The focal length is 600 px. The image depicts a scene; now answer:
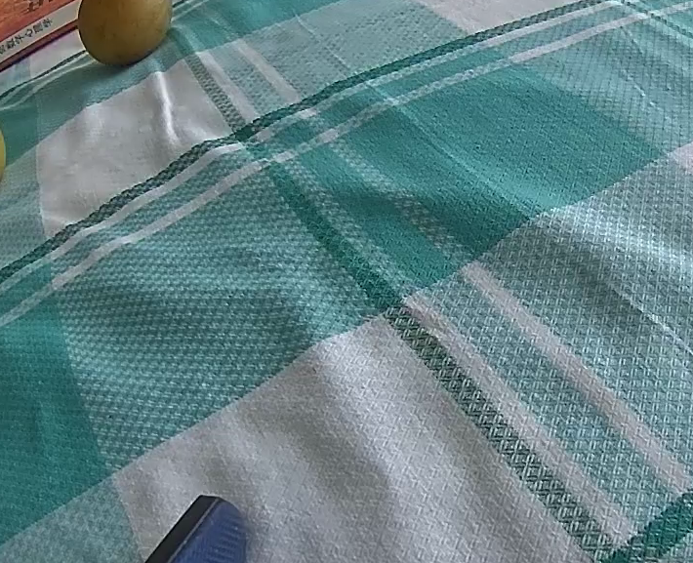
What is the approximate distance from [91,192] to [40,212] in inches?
0.92

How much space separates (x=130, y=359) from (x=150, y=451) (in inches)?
1.12

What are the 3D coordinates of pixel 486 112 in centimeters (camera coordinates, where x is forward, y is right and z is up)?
(18.8, 4.4, 5.6)

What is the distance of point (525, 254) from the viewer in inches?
5.71

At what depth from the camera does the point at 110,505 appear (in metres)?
0.12

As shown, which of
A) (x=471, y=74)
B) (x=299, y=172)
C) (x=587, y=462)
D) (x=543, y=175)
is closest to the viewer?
(x=587, y=462)

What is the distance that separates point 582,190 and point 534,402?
0.07m

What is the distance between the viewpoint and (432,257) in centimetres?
15.1

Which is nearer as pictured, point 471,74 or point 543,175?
point 543,175

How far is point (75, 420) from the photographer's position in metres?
0.14

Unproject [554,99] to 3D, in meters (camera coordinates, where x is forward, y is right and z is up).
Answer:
(0.188, 0.067, 0.063)

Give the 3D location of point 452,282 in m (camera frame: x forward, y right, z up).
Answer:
(0.144, 0.026, 0.000)

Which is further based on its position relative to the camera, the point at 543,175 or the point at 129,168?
the point at 129,168

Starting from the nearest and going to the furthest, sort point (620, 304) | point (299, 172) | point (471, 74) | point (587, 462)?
point (587, 462), point (620, 304), point (299, 172), point (471, 74)

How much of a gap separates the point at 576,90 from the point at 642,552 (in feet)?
0.51

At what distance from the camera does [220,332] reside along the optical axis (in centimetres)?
15.0

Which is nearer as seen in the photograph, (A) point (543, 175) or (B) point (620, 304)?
(B) point (620, 304)

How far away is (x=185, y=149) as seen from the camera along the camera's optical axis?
8.10 inches

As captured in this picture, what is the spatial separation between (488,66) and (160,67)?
0.15 m

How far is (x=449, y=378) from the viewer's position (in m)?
0.13

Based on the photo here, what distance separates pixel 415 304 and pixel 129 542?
3.40 inches

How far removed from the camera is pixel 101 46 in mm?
257

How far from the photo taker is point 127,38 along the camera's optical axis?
25.6cm
